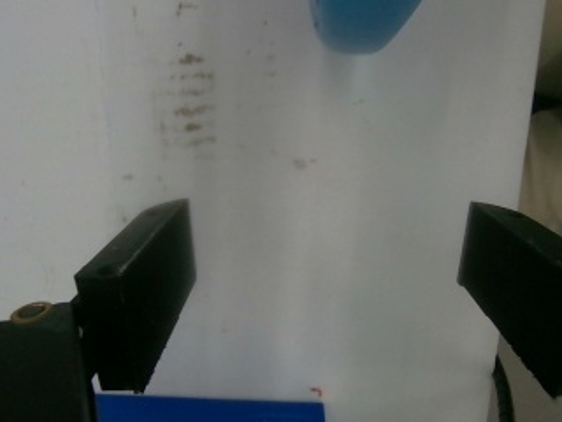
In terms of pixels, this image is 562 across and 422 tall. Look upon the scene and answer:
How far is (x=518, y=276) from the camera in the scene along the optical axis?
0.263 ft

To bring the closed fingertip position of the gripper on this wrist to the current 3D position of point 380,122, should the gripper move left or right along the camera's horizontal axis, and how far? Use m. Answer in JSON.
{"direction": "right", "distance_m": 0.057}

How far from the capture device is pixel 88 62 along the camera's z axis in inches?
10.30

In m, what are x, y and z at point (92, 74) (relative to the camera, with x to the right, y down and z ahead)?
(-0.130, -0.094, 0.263)

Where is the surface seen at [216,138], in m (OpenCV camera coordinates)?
(-0.045, -0.052, 0.270)

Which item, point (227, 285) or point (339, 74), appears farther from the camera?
point (227, 285)

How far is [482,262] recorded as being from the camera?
0.09 metres

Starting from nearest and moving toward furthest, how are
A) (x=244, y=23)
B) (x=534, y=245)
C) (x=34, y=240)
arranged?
(x=534, y=245) → (x=244, y=23) → (x=34, y=240)

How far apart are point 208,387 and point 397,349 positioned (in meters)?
0.16

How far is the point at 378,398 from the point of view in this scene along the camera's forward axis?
30.9 centimetres

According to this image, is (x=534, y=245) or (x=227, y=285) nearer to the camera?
(x=534, y=245)

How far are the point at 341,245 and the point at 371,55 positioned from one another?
13.5 centimetres

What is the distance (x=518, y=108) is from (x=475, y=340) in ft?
0.58

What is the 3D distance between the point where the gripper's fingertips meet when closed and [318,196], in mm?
166

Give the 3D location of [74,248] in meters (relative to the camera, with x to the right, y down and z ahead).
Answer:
(-0.157, 0.029, 0.290)

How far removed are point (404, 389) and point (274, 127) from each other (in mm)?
233

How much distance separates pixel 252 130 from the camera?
268 millimetres

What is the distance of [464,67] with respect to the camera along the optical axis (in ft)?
0.83

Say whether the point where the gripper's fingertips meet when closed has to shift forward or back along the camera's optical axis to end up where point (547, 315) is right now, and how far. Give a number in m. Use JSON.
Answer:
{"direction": "back", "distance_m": 0.039}

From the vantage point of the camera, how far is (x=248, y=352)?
0.30m

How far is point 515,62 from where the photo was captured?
0.828 ft

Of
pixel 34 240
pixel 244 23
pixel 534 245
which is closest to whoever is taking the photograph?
pixel 534 245

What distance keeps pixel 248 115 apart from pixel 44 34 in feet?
0.48

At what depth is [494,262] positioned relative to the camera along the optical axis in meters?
0.09

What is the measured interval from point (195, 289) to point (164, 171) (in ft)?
0.30

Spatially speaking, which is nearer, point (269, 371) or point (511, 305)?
point (511, 305)

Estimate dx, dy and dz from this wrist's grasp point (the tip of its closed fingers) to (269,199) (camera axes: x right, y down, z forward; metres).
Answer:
(-0.021, -0.015, 0.165)
